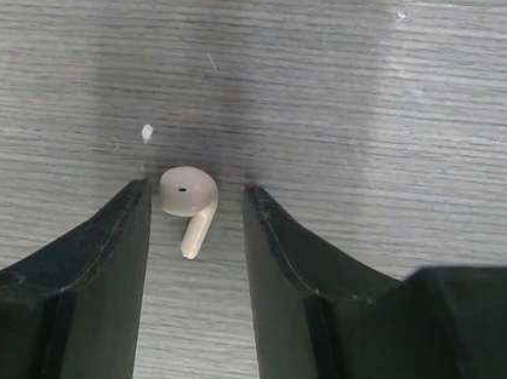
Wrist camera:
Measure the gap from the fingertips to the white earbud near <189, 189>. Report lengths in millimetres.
roughly 5mm

